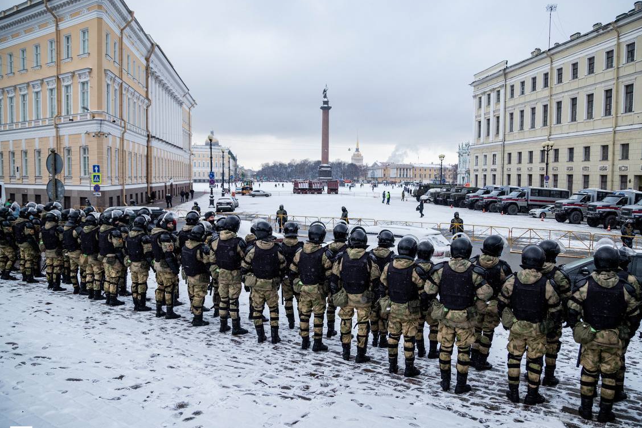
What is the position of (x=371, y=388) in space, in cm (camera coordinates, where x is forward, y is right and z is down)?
(522, 63, 217)

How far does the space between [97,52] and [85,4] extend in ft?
9.75

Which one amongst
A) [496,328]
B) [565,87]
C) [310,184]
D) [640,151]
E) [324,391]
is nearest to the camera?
[324,391]

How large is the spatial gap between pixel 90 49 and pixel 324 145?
1964 inches

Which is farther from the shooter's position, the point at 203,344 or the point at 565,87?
the point at 565,87

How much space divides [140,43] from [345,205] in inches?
859

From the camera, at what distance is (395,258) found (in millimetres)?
5811

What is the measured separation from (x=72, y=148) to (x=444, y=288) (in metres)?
30.4

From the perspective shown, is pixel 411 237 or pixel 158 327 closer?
pixel 411 237

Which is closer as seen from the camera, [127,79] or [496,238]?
[496,238]

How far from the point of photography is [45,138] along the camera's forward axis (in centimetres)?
3037

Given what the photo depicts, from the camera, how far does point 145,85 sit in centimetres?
3804

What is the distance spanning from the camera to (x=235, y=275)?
7.30 m

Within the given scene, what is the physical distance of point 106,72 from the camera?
2812cm

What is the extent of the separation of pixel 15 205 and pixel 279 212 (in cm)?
945

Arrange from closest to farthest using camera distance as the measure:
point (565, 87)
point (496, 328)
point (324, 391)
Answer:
1. point (324, 391)
2. point (496, 328)
3. point (565, 87)

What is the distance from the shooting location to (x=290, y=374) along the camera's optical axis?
5.55 metres

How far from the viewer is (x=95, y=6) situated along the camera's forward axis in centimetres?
2678

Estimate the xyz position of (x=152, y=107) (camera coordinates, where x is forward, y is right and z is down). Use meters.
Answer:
(40.44, -15.99, -10.15)

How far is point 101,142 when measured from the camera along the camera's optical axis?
91.1ft

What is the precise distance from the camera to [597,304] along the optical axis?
454 cm

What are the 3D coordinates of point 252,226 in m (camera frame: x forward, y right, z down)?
(7.85, -1.25, 0.23)

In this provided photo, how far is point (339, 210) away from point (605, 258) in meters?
26.7
